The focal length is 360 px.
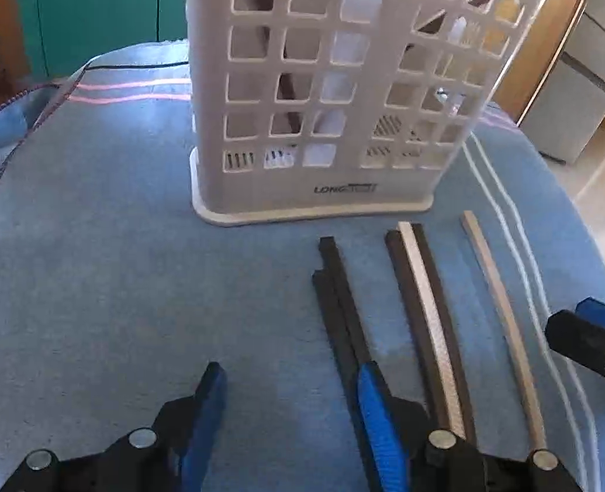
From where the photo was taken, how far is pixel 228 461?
0.101 meters

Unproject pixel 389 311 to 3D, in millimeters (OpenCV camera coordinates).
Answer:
(38, 28, 150)

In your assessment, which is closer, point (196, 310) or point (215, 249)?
point (196, 310)

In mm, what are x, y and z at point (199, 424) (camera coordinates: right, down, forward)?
(-26, 45, 80)

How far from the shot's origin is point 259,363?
12.6cm

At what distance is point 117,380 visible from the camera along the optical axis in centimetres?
10.8

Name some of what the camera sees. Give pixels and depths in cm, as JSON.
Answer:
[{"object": "black chopsticks", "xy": [339, 291], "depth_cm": 15.0}]

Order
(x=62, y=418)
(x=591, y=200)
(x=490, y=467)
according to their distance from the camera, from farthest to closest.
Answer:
(x=591, y=200)
(x=62, y=418)
(x=490, y=467)

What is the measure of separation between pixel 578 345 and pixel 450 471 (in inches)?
3.97

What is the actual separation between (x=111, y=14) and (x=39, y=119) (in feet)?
3.475

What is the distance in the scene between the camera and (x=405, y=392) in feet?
0.418

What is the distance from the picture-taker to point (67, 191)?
0.148 meters

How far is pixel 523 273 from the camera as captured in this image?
17.7 centimetres

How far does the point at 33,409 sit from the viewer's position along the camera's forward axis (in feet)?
0.295

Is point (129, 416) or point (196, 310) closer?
point (129, 416)

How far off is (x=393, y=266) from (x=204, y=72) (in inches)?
4.59

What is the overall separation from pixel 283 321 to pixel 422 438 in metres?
0.077

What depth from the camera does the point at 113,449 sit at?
0.207ft
